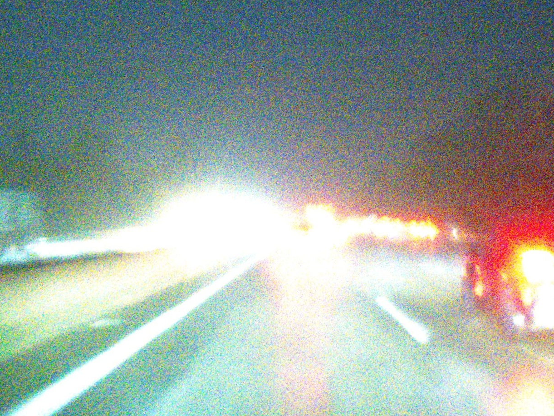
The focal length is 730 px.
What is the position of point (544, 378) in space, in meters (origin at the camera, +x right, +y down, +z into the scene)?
(2.90, 1.76, 7.77)

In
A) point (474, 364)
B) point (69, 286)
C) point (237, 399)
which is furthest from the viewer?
point (69, 286)

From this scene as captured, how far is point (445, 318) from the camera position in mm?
12667

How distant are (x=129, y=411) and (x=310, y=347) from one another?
12.2 ft

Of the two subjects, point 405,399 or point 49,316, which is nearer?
point 405,399

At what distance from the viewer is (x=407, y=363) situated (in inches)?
334

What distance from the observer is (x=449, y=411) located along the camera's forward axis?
6.26 metres

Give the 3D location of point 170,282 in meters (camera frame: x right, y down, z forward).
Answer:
(-2.72, 1.81, 18.91)

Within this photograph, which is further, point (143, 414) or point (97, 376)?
point (97, 376)

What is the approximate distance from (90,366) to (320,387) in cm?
257

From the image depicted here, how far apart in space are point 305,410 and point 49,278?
5474 millimetres

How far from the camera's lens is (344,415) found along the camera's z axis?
20.2 ft

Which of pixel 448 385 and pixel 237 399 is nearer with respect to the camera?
pixel 237 399

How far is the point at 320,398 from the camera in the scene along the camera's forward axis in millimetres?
6506

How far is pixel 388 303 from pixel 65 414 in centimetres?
964

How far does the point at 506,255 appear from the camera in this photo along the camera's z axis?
34.6ft

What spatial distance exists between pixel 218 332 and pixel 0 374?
3.64m

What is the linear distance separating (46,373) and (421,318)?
7281mm

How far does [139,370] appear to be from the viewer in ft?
26.3

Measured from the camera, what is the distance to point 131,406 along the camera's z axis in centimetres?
636

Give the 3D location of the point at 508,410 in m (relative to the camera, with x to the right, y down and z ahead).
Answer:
(2.03, 1.69, 6.29)

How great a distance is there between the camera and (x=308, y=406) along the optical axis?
252 inches

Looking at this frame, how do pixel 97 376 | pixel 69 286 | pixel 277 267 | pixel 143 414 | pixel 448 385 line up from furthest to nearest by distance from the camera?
pixel 277 267
pixel 69 286
pixel 97 376
pixel 448 385
pixel 143 414
